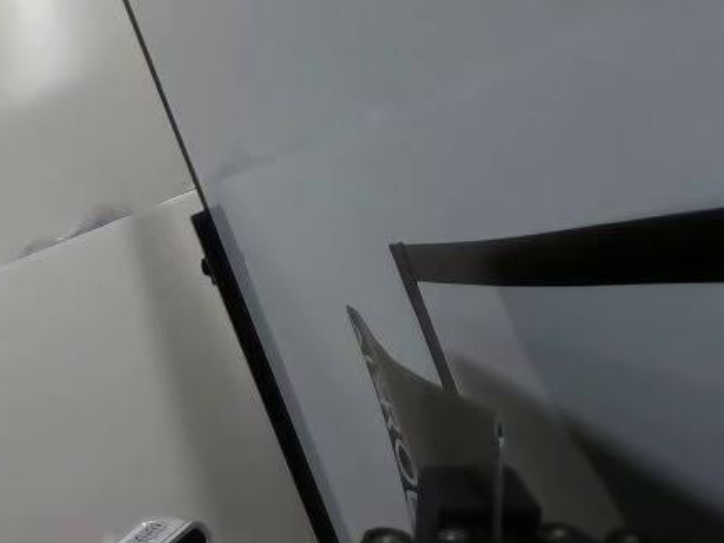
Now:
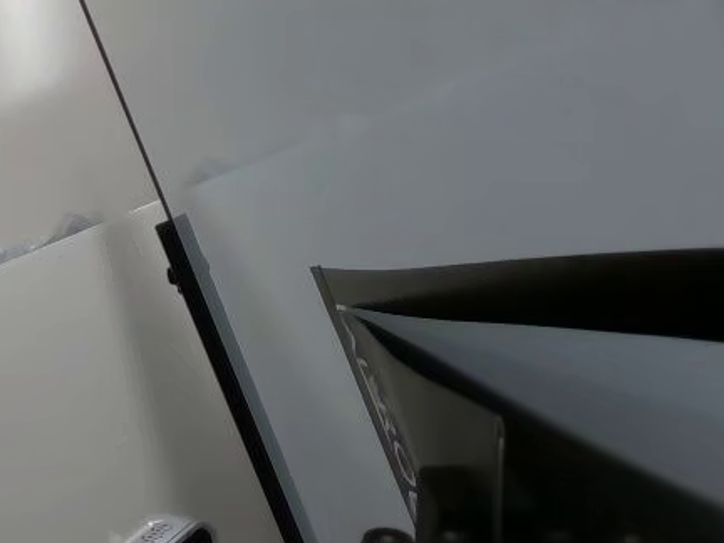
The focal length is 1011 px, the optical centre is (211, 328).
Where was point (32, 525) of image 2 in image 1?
[61, 515]
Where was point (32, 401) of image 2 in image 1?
[61, 391]
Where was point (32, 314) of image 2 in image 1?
[61, 304]
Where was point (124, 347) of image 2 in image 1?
[153, 338]
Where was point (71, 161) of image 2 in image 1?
[97, 153]
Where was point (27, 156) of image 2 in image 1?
[54, 148]
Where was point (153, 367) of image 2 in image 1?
[181, 358]
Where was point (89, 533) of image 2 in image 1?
[118, 523]
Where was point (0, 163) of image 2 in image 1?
[27, 154]
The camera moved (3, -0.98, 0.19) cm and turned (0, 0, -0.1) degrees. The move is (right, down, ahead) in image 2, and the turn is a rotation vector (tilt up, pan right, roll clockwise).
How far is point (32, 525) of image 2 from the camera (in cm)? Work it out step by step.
Match in image 1: (61, 515)
Lens distortion: small
With the camera's turn undone = (61, 515) rotated by (0, 0, 0.1) degrees = (61, 515)
Parallax in x = 61 − 32 = 29 px
Pixels from centre = 61 − 211 = -150 px
Depth = (focal length × move right − pixels from centre × move ahead) / parallax = (1011 × 3 − (-150) × 0.19) / 29 = (3033 − (-28.5)) / 29 = 3061.5 / 29 = 105.6 cm
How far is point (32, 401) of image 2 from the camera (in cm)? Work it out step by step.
Match in image 1: (61, 391)
Lens distortion: small
With the camera's turn undone = (61, 391) rotated by (0, 0, 0.1) degrees = (61, 391)
Parallax in x = 61 − 32 = 29 px
Pixels from centre = 61 − 211 = -150 px
Depth = (focal length × move right − pixels from centre × move ahead) / parallax = (1011 × 3 − (-150) × 0.19) / 29 = (3033 − (-28.5)) / 29 = 3061.5 / 29 = 105.6 cm
